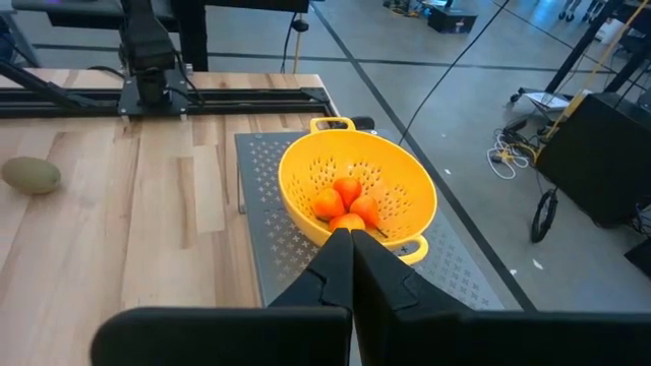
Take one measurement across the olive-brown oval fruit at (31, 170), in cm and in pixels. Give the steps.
Physical size ≈ 5.2 cm
Opposite edges: (31, 158), (31, 193)
Apparent size = 193 − 158 = 35 px
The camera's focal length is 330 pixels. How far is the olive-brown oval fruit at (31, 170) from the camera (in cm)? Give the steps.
Distance from the camera = focal length × physical size ÷ apparent size = 330 × 5.2 ÷ 35 = 49.0 cm
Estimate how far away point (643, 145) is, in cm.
173.6
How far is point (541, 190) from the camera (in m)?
2.147
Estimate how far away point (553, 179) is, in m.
2.207
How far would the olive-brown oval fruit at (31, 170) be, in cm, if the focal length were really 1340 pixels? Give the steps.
Distance from the camera = focal length × physical size ÷ apparent size = 1340 × 5.2 ÷ 35 = 199.1 cm
